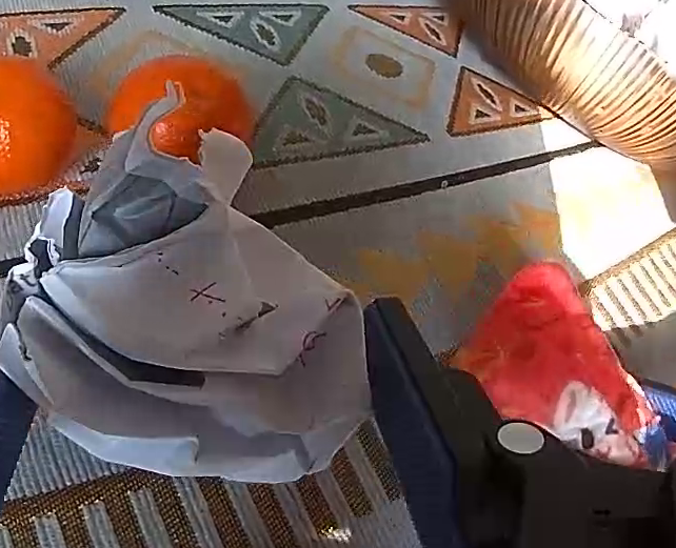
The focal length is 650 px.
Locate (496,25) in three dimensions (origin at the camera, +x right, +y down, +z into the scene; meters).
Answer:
(0.071, -0.101, 0.257)

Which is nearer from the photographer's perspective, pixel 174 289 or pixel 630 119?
pixel 174 289

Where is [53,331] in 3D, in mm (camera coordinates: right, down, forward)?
(-42, 10, 91)

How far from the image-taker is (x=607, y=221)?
265 millimetres

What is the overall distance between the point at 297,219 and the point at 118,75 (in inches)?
3.10

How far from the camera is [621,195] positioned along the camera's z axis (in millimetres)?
284

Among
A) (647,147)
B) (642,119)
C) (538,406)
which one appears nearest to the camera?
(538,406)

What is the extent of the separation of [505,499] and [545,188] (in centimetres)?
20.1

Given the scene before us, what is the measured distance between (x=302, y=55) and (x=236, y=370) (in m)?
0.182

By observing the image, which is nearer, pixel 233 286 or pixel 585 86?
pixel 233 286

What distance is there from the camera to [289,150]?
0.211 m

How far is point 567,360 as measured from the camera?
15.6 centimetres

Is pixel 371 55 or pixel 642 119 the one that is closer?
pixel 642 119

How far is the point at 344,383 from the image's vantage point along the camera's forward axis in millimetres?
111

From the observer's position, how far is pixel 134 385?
9.3 centimetres

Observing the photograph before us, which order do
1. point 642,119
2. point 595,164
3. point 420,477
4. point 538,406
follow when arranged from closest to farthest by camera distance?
point 420,477 < point 538,406 < point 642,119 < point 595,164

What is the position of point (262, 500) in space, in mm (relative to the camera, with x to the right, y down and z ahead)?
(-15, 52, 141)

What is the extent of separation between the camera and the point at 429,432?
0.089m

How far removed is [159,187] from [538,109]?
0.800 feet

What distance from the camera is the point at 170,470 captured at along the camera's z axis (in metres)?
0.101

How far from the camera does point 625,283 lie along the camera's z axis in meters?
0.244

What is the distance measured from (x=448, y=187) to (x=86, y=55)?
13.7 cm

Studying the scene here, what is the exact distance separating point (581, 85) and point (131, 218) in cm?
20.9
